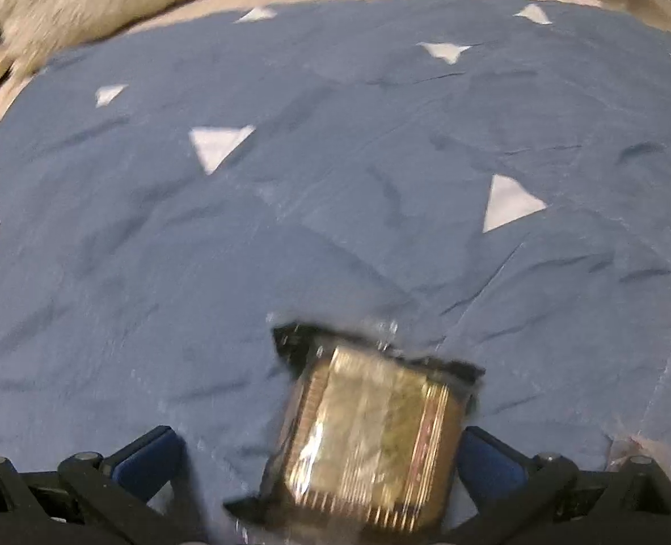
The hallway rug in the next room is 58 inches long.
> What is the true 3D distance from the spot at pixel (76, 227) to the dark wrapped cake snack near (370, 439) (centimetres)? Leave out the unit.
19.3
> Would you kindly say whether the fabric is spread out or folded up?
The fabric is spread out, with some wrinkles.
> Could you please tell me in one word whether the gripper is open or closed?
Open
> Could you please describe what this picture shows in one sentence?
A shiny gold and brown package in a clear wrapper with dark ends lies between two gripper fingers on a wrinkled blue fabric with white triangles.
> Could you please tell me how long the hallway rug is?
The hallway rug is 58 inches long.
